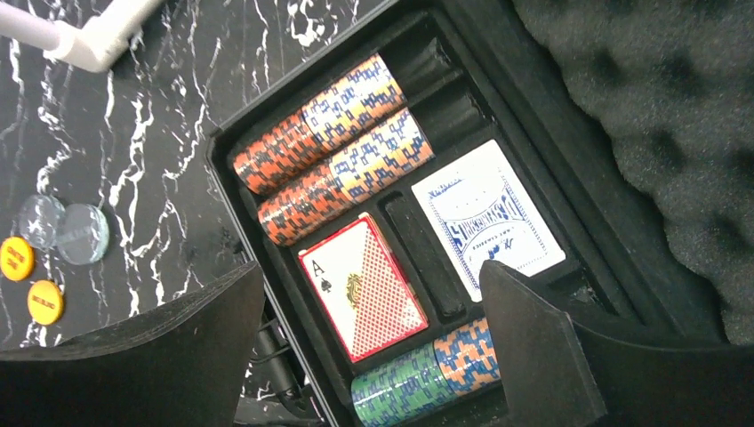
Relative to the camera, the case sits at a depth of 21.4 cm.
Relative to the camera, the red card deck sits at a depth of 28.4 cm.
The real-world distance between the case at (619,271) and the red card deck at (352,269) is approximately 16.9 cm.
